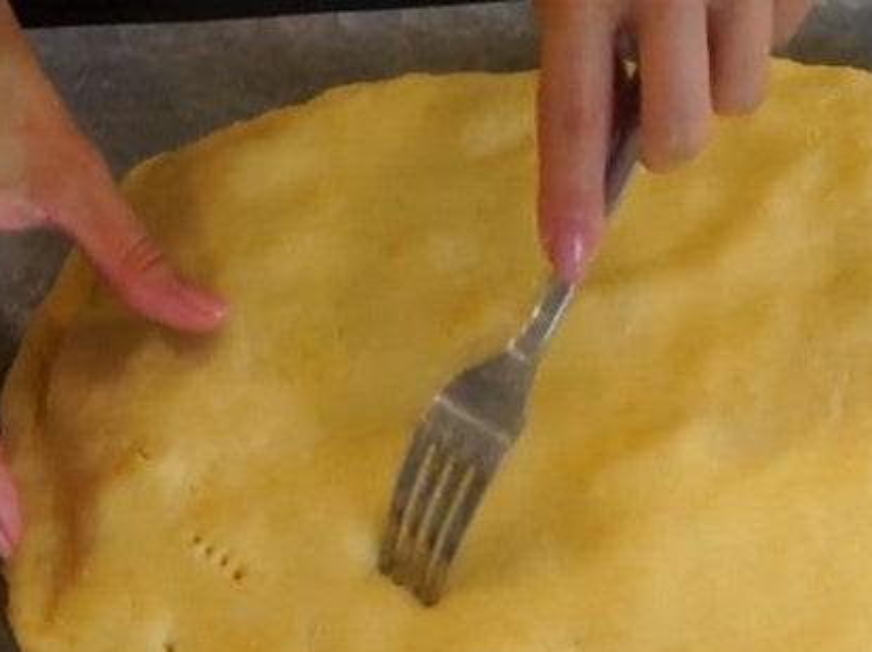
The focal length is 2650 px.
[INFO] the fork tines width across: 0.024 meters
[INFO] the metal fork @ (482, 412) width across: 0.026 meters
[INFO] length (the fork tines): 0.049 meters
